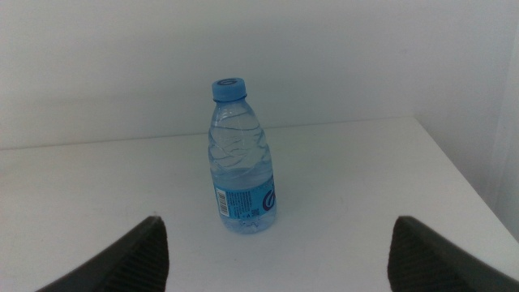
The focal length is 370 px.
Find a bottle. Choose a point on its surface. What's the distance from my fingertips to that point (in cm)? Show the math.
Where the fingertips would meet: at (276, 246), depth ~ 11.9 cm
Bottle: at (242, 173), depth ~ 35.8 cm
Forward = object depth - fingertip depth = 35.8 - 11.9 = 23.9 cm
Right of the fingertips ~ -1.9 cm
Down from the fingertips ~ -0.7 cm
Total distance = sqrt(forward**2 + right**2 + down**2) = sqrt(23.9**2 + (-1.9)**2 + (-0.7)**2) = 24.0 cm
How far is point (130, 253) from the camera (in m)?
0.09
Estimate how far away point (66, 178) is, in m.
0.56
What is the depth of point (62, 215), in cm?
46.8
